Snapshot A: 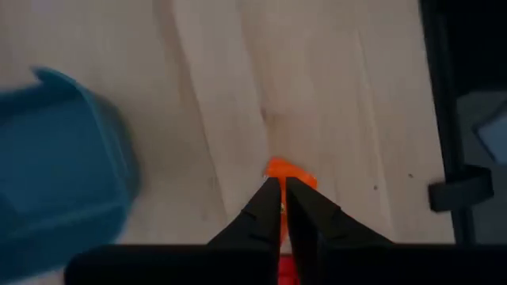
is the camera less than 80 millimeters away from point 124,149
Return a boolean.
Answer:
False
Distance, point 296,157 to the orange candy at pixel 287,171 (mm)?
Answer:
16 millimeters
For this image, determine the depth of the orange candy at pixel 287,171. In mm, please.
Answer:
206 millimeters
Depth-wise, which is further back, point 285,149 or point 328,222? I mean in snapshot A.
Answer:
Point 285,149
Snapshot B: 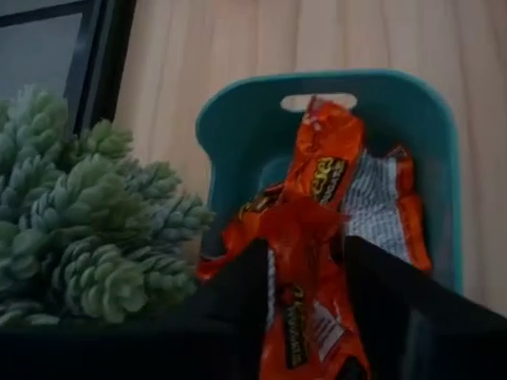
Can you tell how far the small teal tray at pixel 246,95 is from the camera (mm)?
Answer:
152 millimeters
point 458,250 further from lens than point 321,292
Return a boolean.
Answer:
False
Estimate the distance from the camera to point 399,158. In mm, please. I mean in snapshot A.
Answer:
224 millimeters
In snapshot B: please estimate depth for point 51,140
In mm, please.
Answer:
122 millimeters
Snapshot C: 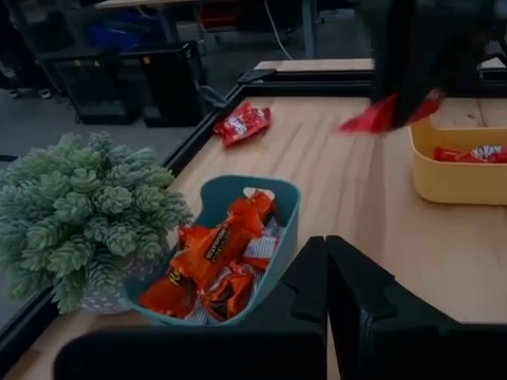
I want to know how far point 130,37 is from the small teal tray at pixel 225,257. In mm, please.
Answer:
3113 millimeters
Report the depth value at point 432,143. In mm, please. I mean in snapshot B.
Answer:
128 millimeters
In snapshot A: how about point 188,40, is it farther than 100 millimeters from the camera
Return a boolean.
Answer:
True
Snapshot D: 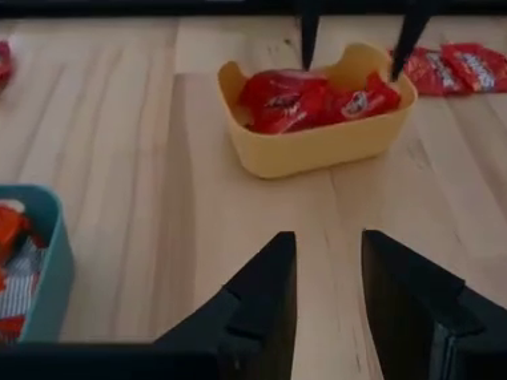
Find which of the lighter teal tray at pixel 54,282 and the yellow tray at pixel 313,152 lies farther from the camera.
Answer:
The yellow tray
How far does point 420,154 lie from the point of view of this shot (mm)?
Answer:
380 millimeters
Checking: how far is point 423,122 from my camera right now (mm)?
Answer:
406 millimeters
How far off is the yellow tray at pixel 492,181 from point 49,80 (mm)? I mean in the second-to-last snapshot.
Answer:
3917 millimeters
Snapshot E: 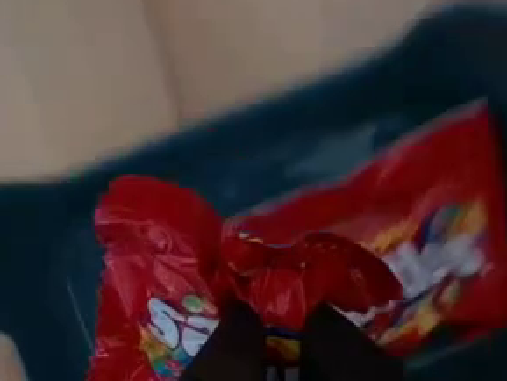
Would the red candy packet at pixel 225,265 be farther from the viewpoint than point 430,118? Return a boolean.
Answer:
False
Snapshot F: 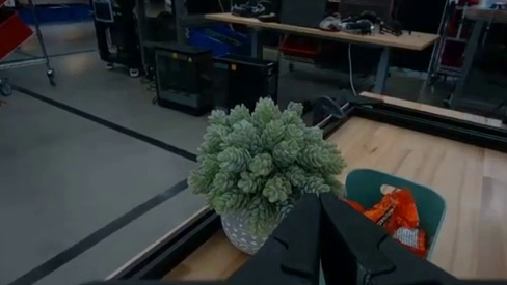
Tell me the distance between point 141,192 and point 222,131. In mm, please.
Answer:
1706 millimeters
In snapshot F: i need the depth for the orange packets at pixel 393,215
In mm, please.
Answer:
285 millimeters
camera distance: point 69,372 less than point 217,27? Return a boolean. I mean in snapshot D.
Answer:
True
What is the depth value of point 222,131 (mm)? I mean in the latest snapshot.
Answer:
302 millimeters
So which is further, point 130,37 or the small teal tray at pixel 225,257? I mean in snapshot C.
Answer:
Point 130,37
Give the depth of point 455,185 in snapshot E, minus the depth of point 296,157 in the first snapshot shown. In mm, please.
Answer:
-49 millimeters
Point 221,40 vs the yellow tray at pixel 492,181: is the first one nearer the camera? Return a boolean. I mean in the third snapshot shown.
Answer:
False
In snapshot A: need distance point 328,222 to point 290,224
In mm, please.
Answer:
29 millimeters
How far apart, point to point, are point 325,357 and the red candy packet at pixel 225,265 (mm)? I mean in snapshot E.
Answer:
33 millimeters
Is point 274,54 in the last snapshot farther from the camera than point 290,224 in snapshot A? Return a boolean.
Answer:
True
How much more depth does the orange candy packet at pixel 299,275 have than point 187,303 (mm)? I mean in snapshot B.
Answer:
41 millimeters
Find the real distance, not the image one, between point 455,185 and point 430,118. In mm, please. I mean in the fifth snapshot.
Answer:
26 millimeters
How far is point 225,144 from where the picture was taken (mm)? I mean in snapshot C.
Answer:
516 millimeters
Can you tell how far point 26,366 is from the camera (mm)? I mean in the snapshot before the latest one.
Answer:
182 millimeters
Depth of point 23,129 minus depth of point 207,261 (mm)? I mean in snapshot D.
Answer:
85 millimeters
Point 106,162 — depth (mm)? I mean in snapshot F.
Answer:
2177 millimeters
